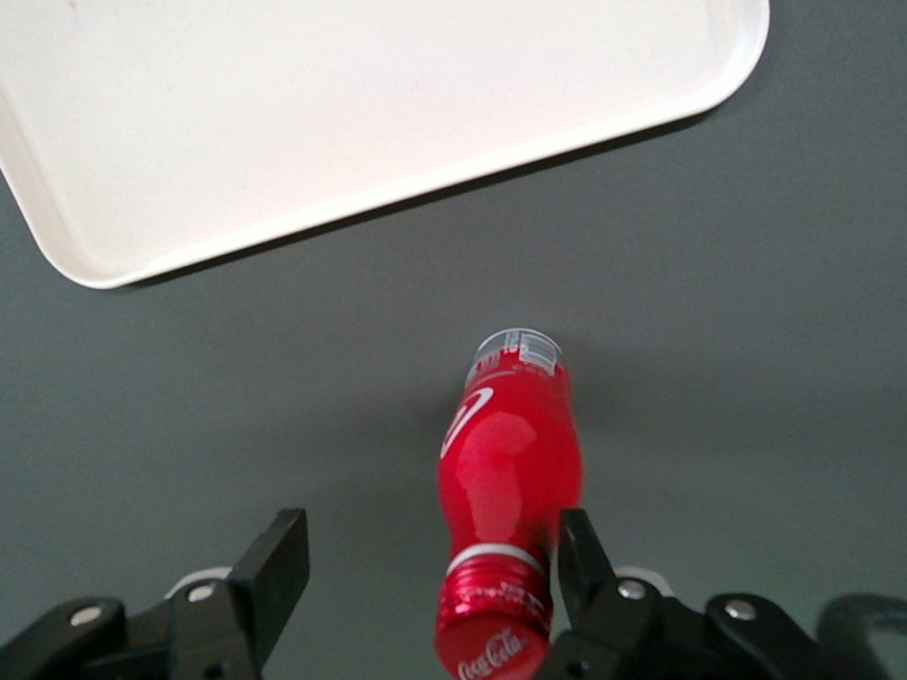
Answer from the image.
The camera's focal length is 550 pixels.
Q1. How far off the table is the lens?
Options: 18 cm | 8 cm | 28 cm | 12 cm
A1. 28 cm

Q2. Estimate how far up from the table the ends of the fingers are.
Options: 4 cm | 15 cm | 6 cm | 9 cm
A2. 15 cm

